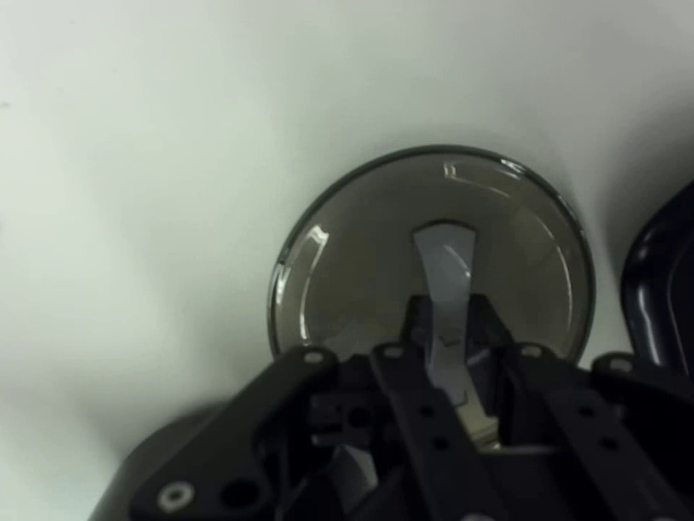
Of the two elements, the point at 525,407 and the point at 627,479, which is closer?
the point at 627,479

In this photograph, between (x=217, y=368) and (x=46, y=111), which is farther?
(x=217, y=368)

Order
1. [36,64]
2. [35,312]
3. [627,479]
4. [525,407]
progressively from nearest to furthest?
[627,479], [525,407], [36,64], [35,312]

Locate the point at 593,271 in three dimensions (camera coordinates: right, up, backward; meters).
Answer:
(0.088, -0.004, -0.190)

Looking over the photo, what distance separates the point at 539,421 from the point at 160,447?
0.153m

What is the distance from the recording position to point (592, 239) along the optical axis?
195 mm

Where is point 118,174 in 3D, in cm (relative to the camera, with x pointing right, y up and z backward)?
(-7.8, 2.9, -18.0)

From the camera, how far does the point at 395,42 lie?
0.565 ft

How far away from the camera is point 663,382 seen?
0.113m

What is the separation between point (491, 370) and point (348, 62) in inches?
4.19

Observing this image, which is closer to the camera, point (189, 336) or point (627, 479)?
point (627, 479)

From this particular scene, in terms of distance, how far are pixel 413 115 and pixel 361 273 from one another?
57mm

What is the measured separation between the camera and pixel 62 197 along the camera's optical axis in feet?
0.596

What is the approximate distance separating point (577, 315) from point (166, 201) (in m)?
0.152

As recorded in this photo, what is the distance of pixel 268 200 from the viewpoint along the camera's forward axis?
18.5 centimetres

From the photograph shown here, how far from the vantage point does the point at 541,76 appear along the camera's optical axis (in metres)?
0.178

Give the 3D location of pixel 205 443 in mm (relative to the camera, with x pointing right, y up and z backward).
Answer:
(-25, -33, -95)

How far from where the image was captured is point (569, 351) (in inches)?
7.78

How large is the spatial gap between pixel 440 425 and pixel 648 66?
153mm

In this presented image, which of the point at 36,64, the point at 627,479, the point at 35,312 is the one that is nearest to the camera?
the point at 627,479

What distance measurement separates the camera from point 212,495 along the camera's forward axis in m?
0.084

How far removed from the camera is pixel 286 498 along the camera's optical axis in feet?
0.327

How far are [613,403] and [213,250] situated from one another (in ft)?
0.438
